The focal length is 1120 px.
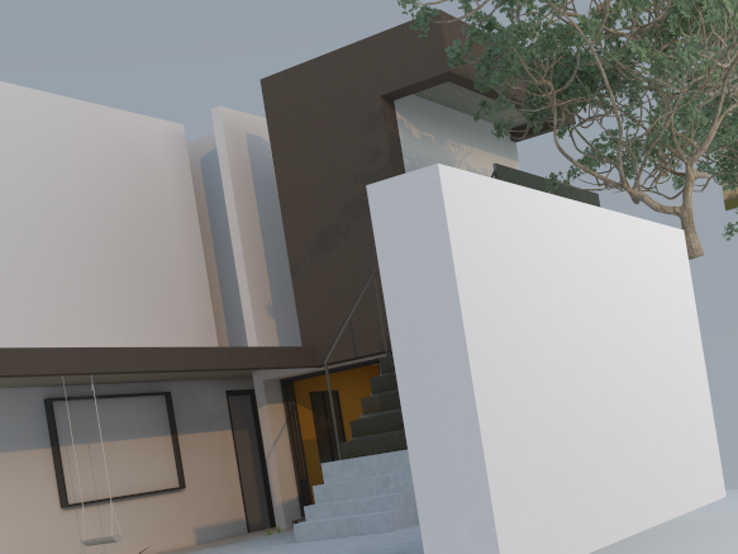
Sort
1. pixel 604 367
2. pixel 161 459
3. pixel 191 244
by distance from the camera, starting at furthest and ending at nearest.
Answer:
pixel 191 244 → pixel 161 459 → pixel 604 367

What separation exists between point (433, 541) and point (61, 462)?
798cm

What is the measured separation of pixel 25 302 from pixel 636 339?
787 cm

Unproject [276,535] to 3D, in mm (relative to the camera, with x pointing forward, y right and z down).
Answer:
(12642, -1068, 2940)

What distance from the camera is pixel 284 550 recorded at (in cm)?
997

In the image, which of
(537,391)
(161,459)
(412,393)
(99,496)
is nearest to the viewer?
(412,393)

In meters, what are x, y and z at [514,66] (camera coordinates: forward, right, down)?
(11.58, 1.48, -2.09)

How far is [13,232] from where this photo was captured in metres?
13.5

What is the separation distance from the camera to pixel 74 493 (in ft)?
43.5

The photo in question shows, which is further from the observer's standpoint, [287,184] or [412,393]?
[287,184]

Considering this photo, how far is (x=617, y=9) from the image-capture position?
1140cm

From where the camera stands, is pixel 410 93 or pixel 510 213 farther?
pixel 410 93

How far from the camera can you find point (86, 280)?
46.8ft

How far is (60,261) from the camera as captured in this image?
1399cm

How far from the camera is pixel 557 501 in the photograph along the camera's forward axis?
6654 mm

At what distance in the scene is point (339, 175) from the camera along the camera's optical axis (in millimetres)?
14294

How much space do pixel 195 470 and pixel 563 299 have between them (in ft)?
28.9

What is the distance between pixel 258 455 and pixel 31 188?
4.87m

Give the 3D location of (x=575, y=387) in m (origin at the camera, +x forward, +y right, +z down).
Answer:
(7.20, 1.34, 0.71)

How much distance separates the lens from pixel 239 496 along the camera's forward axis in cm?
1556

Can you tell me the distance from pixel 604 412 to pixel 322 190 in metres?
7.52

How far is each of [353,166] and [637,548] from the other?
5779 mm

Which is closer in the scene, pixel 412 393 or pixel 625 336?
pixel 412 393
